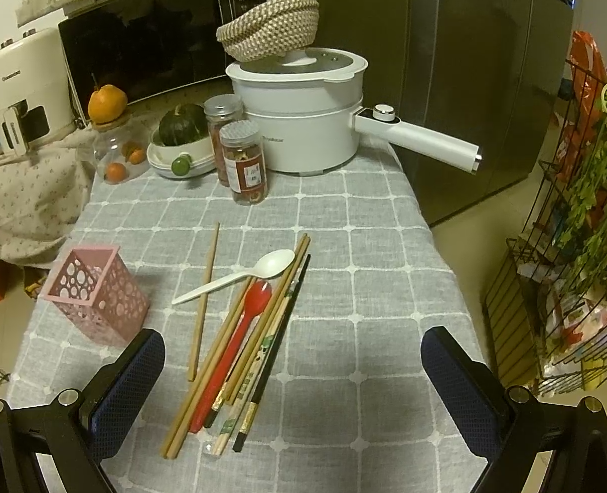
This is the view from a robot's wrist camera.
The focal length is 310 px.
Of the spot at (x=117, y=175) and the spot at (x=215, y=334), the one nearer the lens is the spot at (x=215, y=334).
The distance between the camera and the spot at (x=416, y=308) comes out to 32.8 cm.
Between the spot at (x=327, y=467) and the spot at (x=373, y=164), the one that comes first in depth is the spot at (x=327, y=467).
